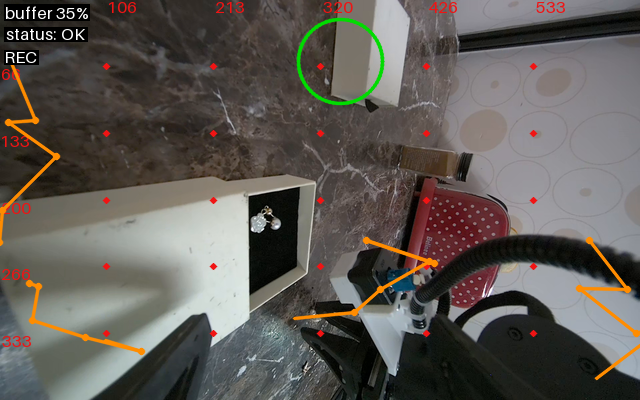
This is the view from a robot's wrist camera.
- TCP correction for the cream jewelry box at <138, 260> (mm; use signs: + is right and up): -67, 32
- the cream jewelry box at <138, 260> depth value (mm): 83
